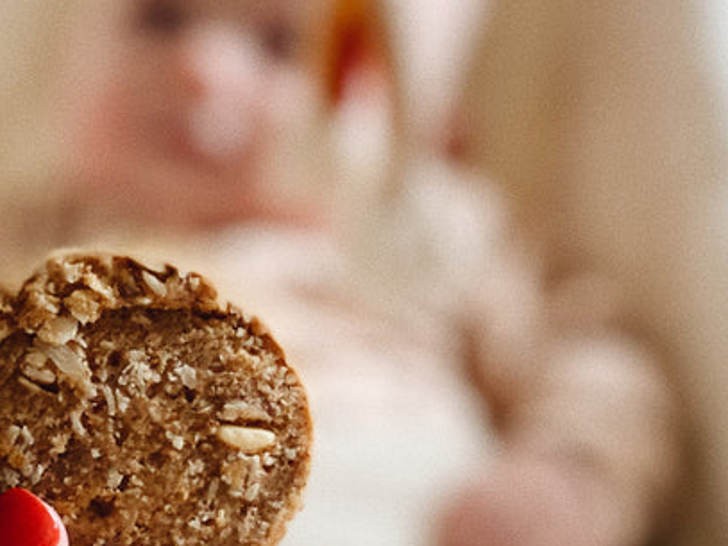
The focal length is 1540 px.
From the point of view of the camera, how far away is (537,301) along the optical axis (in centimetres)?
89

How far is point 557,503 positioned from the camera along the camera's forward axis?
0.66 metres

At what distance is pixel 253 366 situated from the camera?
208 mm

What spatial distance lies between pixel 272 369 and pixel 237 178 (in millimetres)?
652

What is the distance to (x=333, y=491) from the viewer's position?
0.38 metres

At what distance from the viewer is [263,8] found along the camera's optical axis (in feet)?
2.76

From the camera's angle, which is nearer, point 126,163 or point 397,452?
point 397,452

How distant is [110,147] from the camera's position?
0.87 m

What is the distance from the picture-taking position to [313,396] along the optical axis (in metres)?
0.25

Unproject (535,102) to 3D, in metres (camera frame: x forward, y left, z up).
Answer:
(1.04, -0.12, 0.12)

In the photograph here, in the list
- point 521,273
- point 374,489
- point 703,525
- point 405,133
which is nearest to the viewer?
point 374,489

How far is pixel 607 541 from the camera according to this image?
0.66 m

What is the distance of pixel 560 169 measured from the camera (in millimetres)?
1015

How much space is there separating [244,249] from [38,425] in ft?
1.80

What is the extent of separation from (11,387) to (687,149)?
689 mm

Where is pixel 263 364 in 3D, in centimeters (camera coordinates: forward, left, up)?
(21, 1, -1)

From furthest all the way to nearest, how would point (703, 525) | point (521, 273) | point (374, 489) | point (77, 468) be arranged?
point (521, 273) > point (703, 525) > point (374, 489) > point (77, 468)

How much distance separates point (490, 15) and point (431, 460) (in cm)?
53

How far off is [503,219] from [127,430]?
786 mm

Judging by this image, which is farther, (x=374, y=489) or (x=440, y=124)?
(x=440, y=124)

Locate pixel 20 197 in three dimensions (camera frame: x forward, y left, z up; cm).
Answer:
(92, 20, 4)

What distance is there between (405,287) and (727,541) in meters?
0.21

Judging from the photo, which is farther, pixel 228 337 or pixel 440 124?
pixel 440 124
